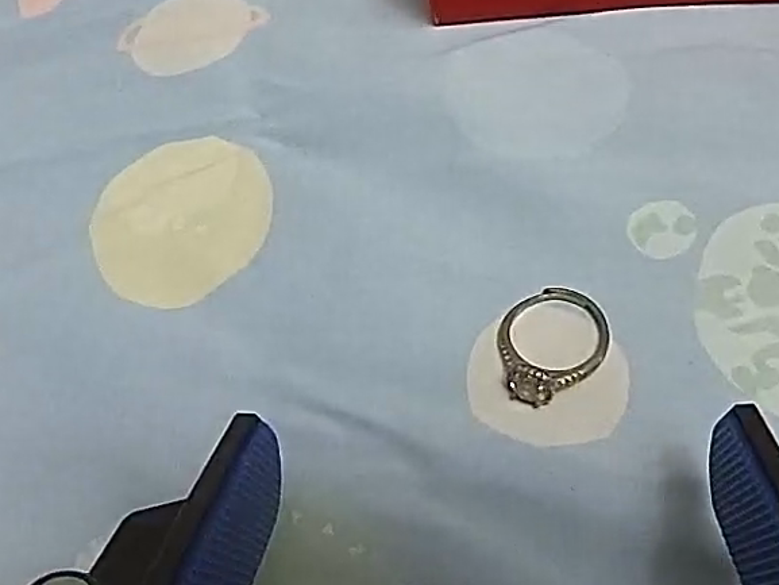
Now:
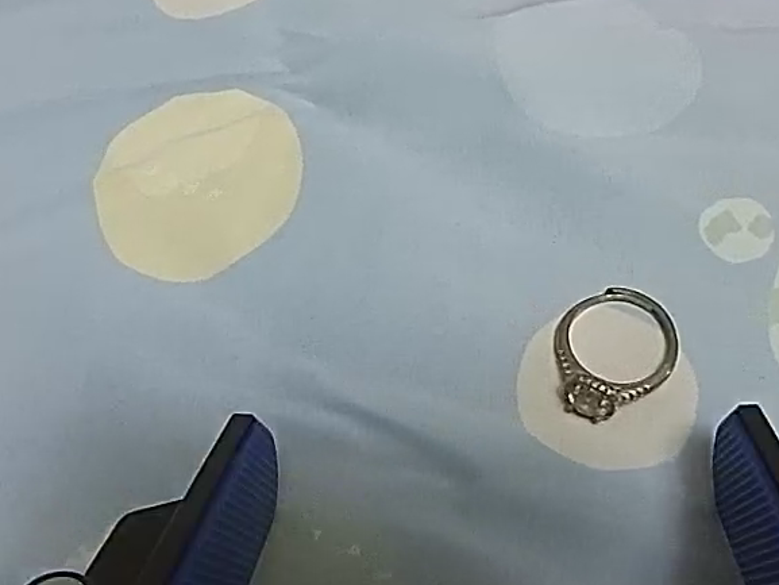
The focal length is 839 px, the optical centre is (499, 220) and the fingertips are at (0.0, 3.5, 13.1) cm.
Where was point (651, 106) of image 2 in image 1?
[586, 125]
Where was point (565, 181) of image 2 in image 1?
[506, 198]
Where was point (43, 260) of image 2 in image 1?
[47, 296]
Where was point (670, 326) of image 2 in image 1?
[602, 318]
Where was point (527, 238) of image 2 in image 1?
[476, 251]
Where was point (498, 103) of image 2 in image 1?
[448, 134]
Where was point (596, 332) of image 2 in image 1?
[535, 327]
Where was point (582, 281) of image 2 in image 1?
[523, 284]
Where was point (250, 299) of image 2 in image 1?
[234, 319]
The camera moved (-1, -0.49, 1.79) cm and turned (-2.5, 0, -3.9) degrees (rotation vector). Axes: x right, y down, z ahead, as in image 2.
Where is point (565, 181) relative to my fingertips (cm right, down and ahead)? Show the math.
Same point in image 1: (506, 198)
Lens distortion: small
Without the rotation = (506, 198) rotated by (2.5, 0, 3.9) degrees = (509, 162)
Disparity in x = 509 - 565 = -56 px
Pixels from centre = 509 - 499 = 10 px
Depth = (focal length * move right - pixels from centre * move ahead) / disparity = (839 * (-1) - 10 * 1.79) / (-56) = (-839 - 17.9) / (-56) = -856.9 / (-56) = 15.3 cm
Right of the camera = (x - centre x) * depth / focal length = (565 - 499) * 15.3 / 839 = 1.2 cm
Down from the camera = (y - centre y) * depth / focal length = (181 - 220) * 15.3 / 839 = -0.7 cm
Offset = (right, down, depth) - fingertips = (1.2, -0.7, 15.3) - (0.0, 3.5, 13.1) = (1.2, -4.2, 2.2) cm
Between the fingers? no
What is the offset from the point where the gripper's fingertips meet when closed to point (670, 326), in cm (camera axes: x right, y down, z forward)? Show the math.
Same point in image 1: (602, 318)
Lens distortion: small
Without the rotation = (602, 318) rotated by (2.5, 0, 3.9) degrees = (596, 288)
Disparity in x = 596 - 670 = -74 px
Pixels from centre = 596 - 499 = 97 px
Depth = (focal length * move right - pixels from centre * move ahead) / disparity = (839 * (-1) - 97 * 1.79) / (-74) = (-839 - 173.63) / (-74) = -1012.63 / (-74) = 13.7 cm
Right of the camera = (x - centre x) * depth / focal length = (670 - 499) * 13.7 / 839 = 2.8 cm
Down from the camera = (y - centre y) * depth / focal length = (326 - 220) * 13.7 / 839 = 1.7 cm
Offset = (right, down, depth) - fingertips = (2.8, 1.7, 13.7) - (0.0, 3.5, 13.1) = (2.8, -1.8, 0.6) cm
Between the fingers? maybe
